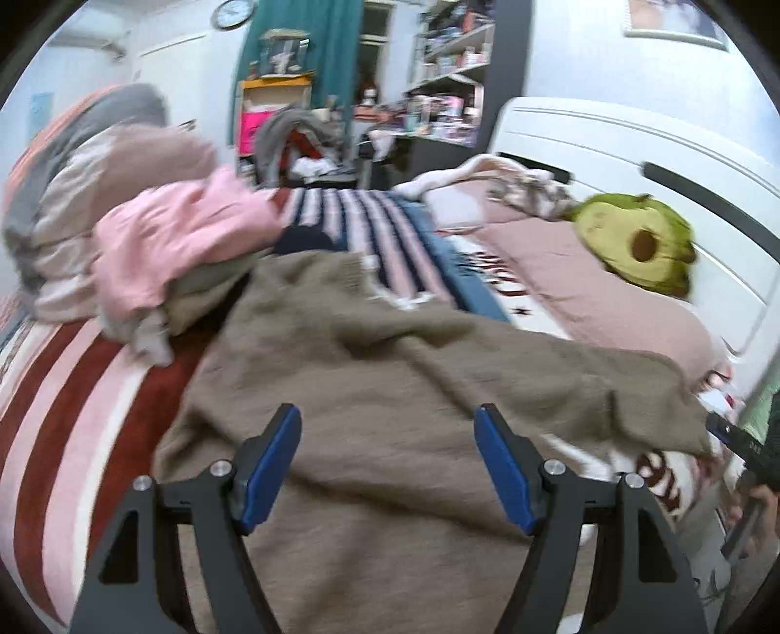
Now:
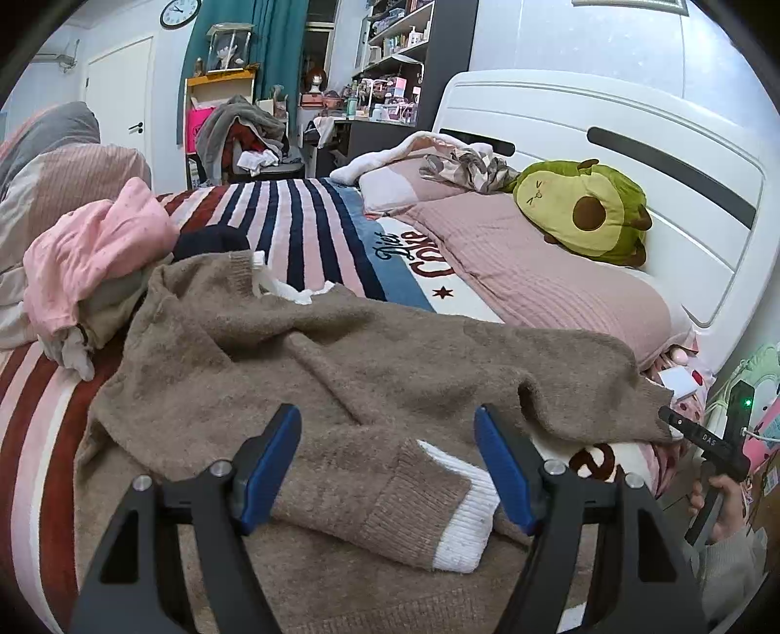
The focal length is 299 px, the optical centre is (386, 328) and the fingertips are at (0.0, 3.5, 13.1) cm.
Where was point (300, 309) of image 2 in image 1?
[413, 314]
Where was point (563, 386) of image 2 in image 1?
[632, 396]
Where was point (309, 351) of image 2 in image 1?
[427, 354]
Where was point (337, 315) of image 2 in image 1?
[445, 323]
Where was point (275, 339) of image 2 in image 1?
[386, 341]
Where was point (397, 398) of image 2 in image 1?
[504, 401]
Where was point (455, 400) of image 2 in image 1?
[555, 404]
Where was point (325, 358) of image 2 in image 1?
[442, 362]
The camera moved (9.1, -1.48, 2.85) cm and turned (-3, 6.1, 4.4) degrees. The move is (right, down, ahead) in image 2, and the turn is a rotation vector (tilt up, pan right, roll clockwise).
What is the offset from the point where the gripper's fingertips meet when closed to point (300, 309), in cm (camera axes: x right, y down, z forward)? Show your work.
Same point in image 1: (413, 314)
Lens distortion: small
With the camera's turn undone = (413, 314) rotated by (3, -6.1, -4.4) degrees = (379, 298)
Shift in x = 379 − 300 = 79 px
Pixels from centre = 379 − 386 = -7 px
Depth = (focal length × move right − pixels from centre × move ahead) ÷ shift = (299 × 9.1 − (-7) × 2.85) ÷ 79 = (2720.9 − (-19.95)) ÷ 79 = 2740.85 ÷ 79 = 34.7 cm
Right of the camera ≈ -10.2 cm
Down from the camera ≈ -2.3 cm
From the fingertips = (right, down, depth) − fingertips = (-10.2, -2.3, 34.7) − (0.0, 3.5, 13.1) = (-10.2, -5.8, 21.6) cm
Would the fingertips close on that exact spot? no
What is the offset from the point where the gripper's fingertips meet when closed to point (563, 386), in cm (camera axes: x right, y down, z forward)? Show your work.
Same point in image 1: (632, 396)
Lens distortion: too large to triangulate
Depth ≈ 28.9 cm
Right of the camera ≈ 19.9 cm
Down from the camera ≈ 6.5 cm
From the fingertips = (right, down, depth) − fingertips = (19.9, 6.5, 28.9) − (0.0, 3.5, 13.1) = (19.9, 3.0, 15.8) cm
Would the fingertips close on that exact spot? no
